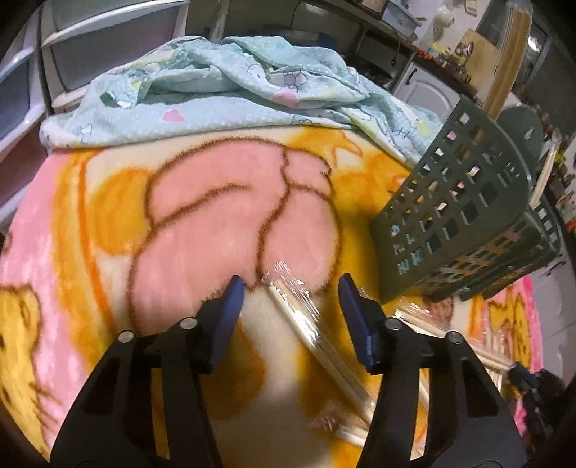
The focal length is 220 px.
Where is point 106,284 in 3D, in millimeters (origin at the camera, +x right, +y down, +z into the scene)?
(-102, 31, 91)

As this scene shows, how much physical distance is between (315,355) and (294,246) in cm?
6.7

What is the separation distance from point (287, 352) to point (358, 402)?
0.05 m

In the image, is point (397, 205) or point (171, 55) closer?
point (397, 205)

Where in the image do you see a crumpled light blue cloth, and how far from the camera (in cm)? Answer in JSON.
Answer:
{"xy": [216, 90], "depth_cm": 20.0}

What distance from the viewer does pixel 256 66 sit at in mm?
229

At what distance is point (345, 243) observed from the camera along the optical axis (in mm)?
151

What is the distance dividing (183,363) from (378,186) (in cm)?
20.4

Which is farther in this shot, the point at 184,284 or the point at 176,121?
the point at 176,121

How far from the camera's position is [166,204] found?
0.13 m

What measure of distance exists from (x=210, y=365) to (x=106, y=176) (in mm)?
154

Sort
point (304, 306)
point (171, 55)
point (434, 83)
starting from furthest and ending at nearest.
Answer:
point (434, 83)
point (171, 55)
point (304, 306)

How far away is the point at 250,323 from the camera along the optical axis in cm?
10.7

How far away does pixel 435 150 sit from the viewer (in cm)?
10.6

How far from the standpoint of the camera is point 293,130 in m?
0.21

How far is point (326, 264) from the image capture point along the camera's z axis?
13.8cm

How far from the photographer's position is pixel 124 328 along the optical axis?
0.08 metres

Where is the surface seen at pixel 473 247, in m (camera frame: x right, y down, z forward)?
(0.088, 0.008, 0.078)
